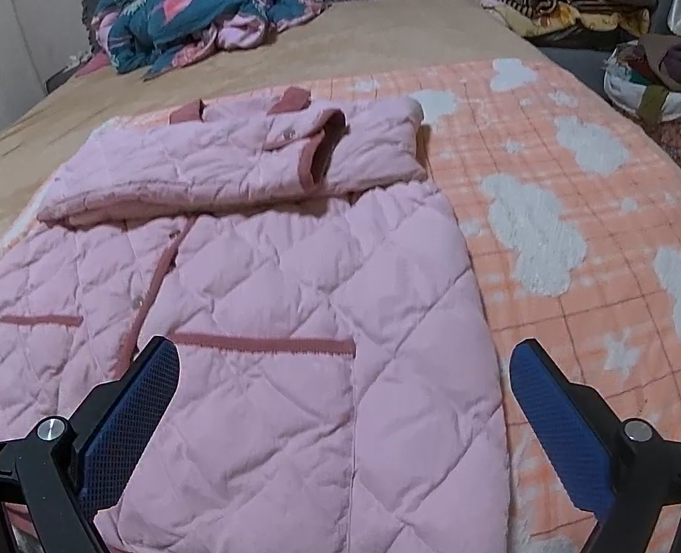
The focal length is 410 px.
depth from camera for the spot at pixel [506, 57]
a. 15.1 inches b. 7.9 inches c. 28.9 inches d. 4.1 inches
Answer:
c
Along the viewing direction, how far away is the spot at pixel [202, 214]?
a. 16.6 inches b. 30.3 inches c. 9.1 inches
Answer:
a
I'm trying to tell which is farther from the camera, the spot at pixel [53, 517] or the spot at pixel [311, 29].
a. the spot at pixel [311, 29] b. the spot at pixel [53, 517]
Answer:
a
Which is the more faraway one, the spot at pixel [605, 61] or the spot at pixel [629, 257]?
a. the spot at pixel [629, 257] b. the spot at pixel [605, 61]
Answer:
b
what is distance of the spot at pixel [581, 525] to the camera
a. 3.3 inches b. 7.2 inches c. 15.7 inches d. 1.5 inches
Answer:
b
How far are the spot at pixel [629, 257] and the spot at pixel [506, 57] from each other?
a. 24.7 inches b. 43.7 inches c. 14.0 inches d. 77.3 inches
Answer:
a
What's the as-the-crow-flies distance from the spot at pixel [53, 517] to the spot at pixel [311, 29]?
a. 25.7 inches b. 55.5 inches
Answer:
b
